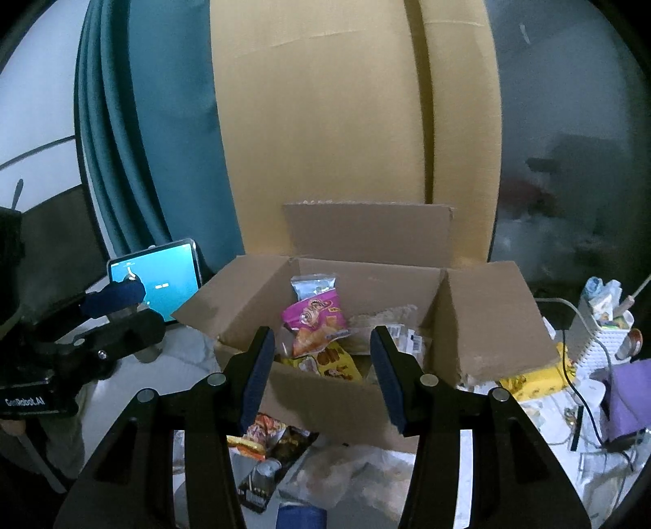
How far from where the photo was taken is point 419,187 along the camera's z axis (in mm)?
327

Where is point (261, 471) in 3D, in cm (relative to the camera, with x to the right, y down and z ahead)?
(-6.6, 22.3, 19.7)

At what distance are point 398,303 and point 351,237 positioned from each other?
0.479ft

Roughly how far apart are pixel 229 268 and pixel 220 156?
0.709 feet

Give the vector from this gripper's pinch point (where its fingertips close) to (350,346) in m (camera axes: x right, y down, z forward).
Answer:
(0.043, 0.089, 0.249)

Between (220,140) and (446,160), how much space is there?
38.4cm

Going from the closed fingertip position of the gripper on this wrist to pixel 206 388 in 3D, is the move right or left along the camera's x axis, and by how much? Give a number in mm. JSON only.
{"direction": "left", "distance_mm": 39}

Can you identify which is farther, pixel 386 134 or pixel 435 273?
pixel 435 273

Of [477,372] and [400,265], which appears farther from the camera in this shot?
[400,265]

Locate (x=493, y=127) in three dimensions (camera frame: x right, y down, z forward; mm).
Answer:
(198, -160, 206)

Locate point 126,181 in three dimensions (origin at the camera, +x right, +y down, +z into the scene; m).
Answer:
(-0.463, -0.200, 0.435)

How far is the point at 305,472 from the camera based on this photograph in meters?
0.203

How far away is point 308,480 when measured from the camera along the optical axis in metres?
0.194

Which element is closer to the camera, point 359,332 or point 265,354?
point 265,354

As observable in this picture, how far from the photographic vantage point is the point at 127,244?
490 millimetres

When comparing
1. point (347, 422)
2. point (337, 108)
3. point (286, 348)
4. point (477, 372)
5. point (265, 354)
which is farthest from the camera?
point (286, 348)

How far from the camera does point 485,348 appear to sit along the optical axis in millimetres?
206

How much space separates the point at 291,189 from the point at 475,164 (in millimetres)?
267

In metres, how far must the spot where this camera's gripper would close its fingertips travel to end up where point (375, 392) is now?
0.115

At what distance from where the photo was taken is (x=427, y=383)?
3.06 inches

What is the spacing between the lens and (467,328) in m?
0.242

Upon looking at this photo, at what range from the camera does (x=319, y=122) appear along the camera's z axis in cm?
30.4

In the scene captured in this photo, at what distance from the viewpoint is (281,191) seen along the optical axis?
1.245 ft

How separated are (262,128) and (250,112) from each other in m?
0.034

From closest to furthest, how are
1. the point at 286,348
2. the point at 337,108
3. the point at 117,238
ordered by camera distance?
the point at 337,108, the point at 286,348, the point at 117,238

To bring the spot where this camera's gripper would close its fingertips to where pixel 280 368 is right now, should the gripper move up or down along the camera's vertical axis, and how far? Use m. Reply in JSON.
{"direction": "down", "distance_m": 0.066}

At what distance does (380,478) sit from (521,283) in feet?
1.002
